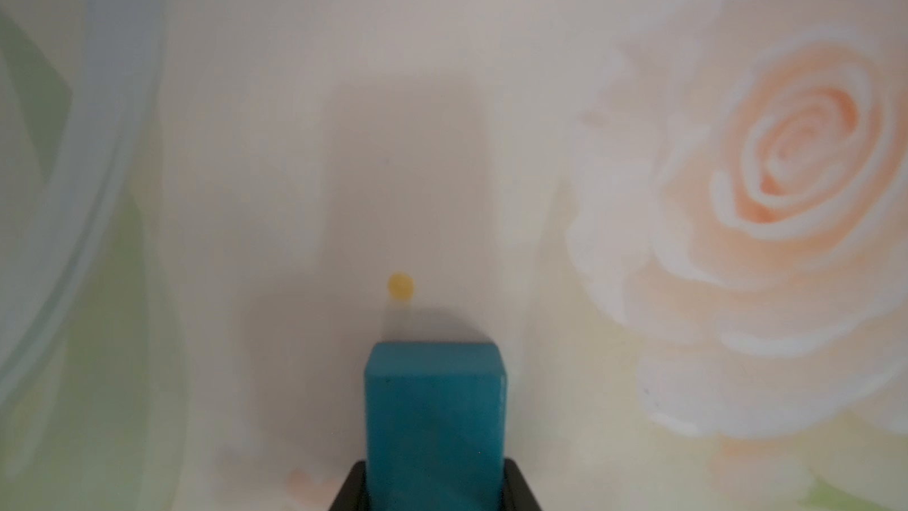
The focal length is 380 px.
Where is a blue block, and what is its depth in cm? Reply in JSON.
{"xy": [435, 386], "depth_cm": 7.6}
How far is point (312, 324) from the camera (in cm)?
9.0
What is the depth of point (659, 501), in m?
0.094
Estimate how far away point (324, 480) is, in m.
0.100
